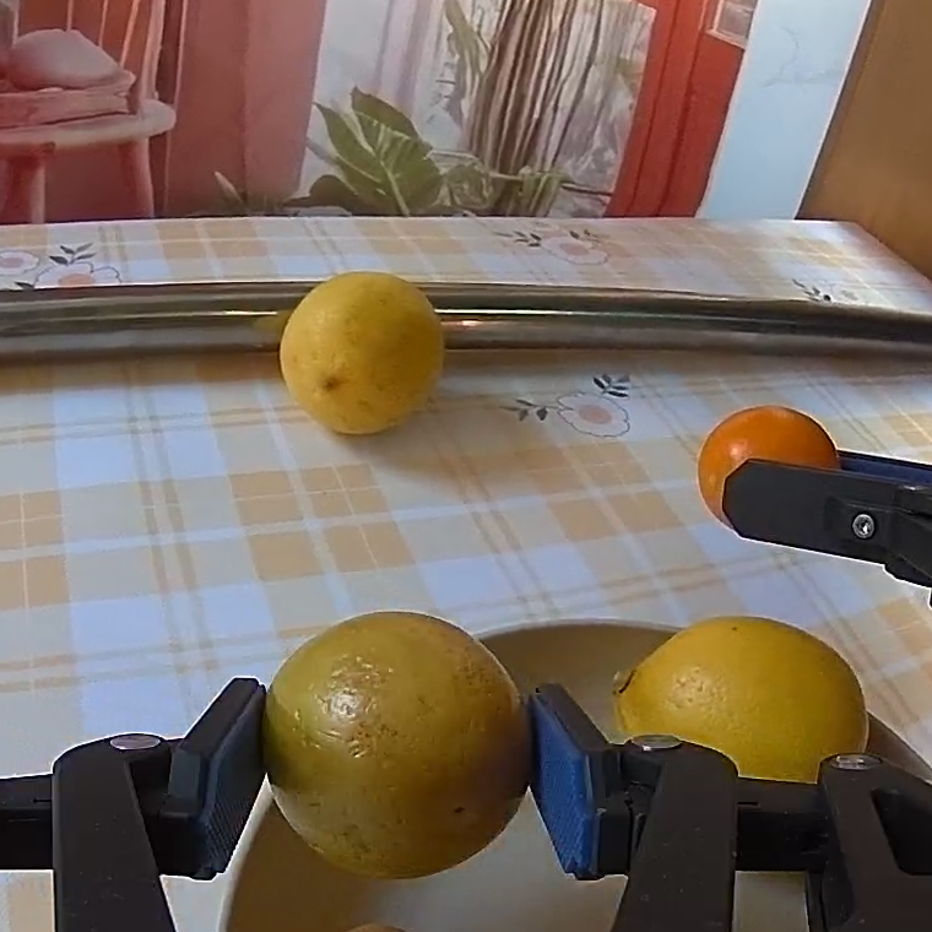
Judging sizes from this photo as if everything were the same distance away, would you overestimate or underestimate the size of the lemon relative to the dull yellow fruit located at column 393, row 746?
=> Underestimate.
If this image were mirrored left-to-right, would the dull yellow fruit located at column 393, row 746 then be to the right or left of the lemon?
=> Right.
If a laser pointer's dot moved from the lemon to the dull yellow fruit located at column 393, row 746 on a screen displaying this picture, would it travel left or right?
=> Left.
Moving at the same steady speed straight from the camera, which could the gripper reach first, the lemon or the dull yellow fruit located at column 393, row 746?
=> The dull yellow fruit.
